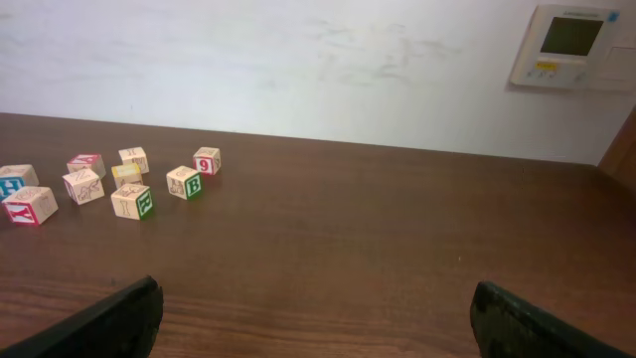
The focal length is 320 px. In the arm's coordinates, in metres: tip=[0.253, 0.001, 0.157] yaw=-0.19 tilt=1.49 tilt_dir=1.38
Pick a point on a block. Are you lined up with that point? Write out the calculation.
Block: at (30, 204)
Spot straight below the gripper: below the picture
Error right in the picture ≈ -0.297 m
Error up in the picture ≈ 0.214 m
Picture right, in the arm's axes = (cos(yaw), sin(yaw)) = (cos(-0.19), sin(-0.19)) = (0.982, -0.189)
Picture up, in the arm's axes = (-sin(yaw), cos(yaw)) = (0.189, 0.982)
Move = error right · picture right + error up · picture up = -0.297 · (0.982, -0.189) + 0.214 · (0.189, 0.982) = (-0.251, 0.266) m
Target = tip + move = (0.253, 0.001) + (-0.251, 0.266) = (0.002, 0.267) m
Distance to move = √((-0.251)² + 0.266²) = 0.366 m
Lined up (within 0.02 m)? 0.366 ≥ 0.02, so no
